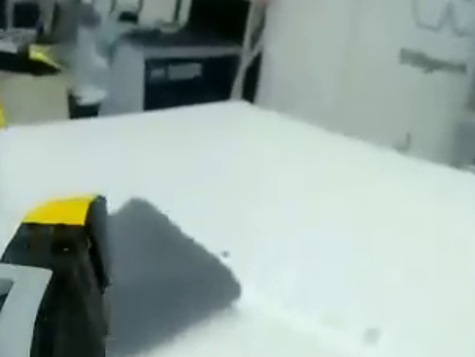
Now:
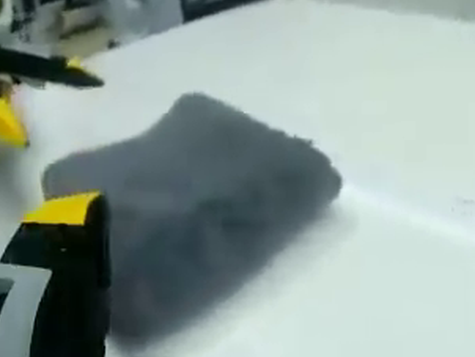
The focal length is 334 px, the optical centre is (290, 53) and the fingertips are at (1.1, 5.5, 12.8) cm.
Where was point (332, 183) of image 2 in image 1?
[234, 287]
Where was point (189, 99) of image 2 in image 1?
[133, 203]
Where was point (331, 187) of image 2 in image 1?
[233, 290]
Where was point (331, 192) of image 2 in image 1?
[233, 294]
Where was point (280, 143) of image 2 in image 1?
[198, 254]
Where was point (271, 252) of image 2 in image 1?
[184, 326]
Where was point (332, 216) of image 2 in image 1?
[234, 310]
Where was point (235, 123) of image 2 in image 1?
[166, 229]
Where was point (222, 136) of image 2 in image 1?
[156, 235]
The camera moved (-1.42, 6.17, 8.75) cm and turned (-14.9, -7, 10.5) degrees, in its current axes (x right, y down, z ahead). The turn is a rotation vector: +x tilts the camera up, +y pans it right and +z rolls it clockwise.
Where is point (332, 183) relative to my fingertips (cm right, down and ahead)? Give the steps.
Match in image 1: (234, 287)
Lens distortion: too large to triangulate
Estimated depth ≈ 21.8 cm
Right of the camera ≈ 2.9 cm
Down from the camera ≈ 9.0 cm
From the fingertips = (right, down, depth) - fingertips = (2.9, 9.0, 21.8) - (1.1, 5.5, 12.8) = (1.8, 3.5, 9.0) cm
Would closing now pinch that exact spot? no
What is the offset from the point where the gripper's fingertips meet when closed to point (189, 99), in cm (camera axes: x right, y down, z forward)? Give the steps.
Match in image 1: (133, 203)
Lens distortion: too large to triangulate
Estimated depth ≈ 29.5 cm
Right of the camera ≈ -9.3 cm
Down from the camera ≈ 4.3 cm
From the fingertips = (right, down, depth) - fingertips = (-9.3, 4.3, 29.5) - (1.1, 5.5, 12.8) = (-10.4, -1.2, 16.7) cm
Would closing now pinch that exact spot? no
